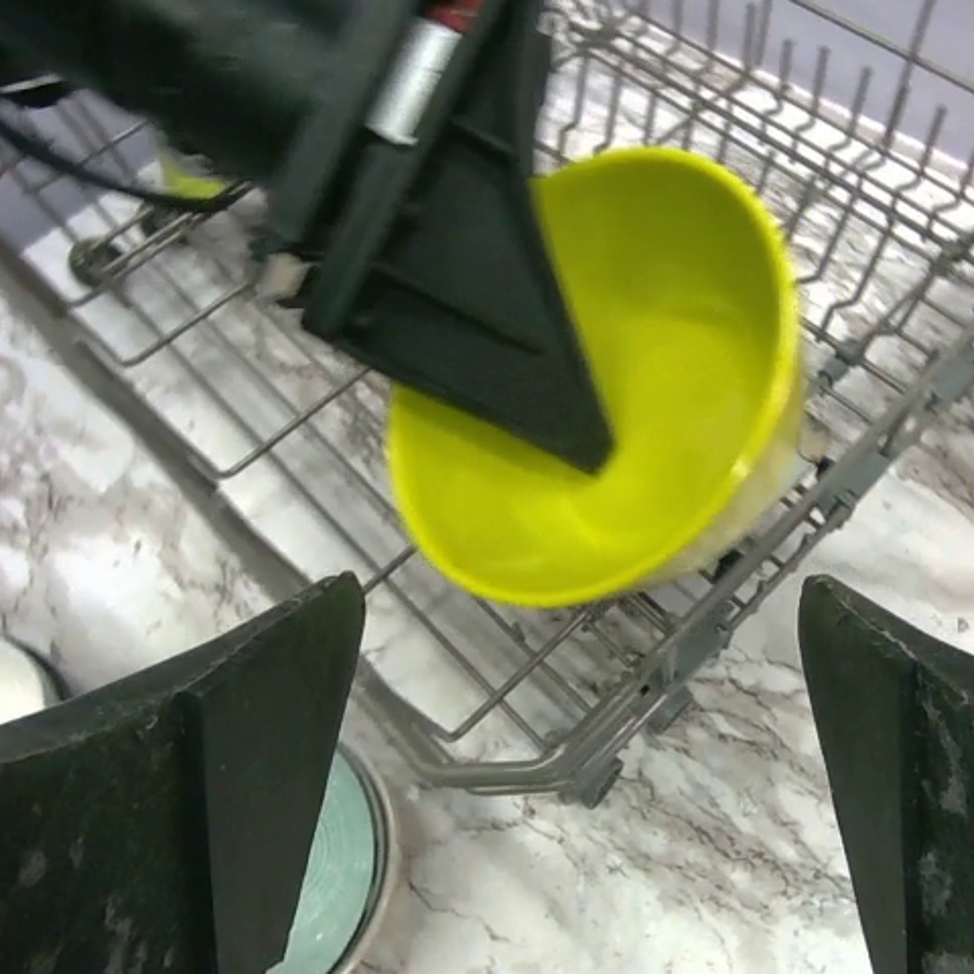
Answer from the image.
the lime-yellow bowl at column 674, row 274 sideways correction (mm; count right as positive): 24
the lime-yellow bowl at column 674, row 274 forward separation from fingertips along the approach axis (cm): 10.0
